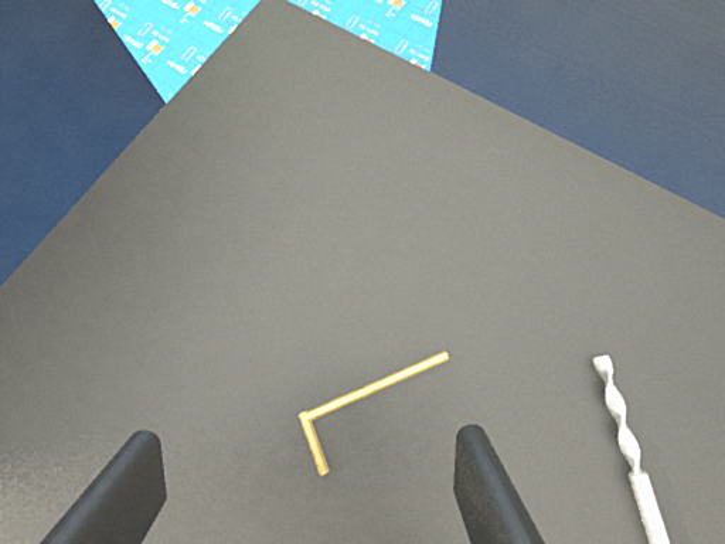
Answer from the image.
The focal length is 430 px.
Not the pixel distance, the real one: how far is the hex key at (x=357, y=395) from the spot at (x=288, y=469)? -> About 2 inches
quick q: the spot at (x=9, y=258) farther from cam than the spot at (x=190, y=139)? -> Yep
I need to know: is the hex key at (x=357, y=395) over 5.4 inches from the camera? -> Yep
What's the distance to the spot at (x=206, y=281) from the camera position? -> About 9 inches
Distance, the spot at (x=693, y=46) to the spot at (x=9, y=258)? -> About 34 inches
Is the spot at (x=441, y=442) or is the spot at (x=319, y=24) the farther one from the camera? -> The spot at (x=319, y=24)
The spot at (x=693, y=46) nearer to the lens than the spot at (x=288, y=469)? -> Nope
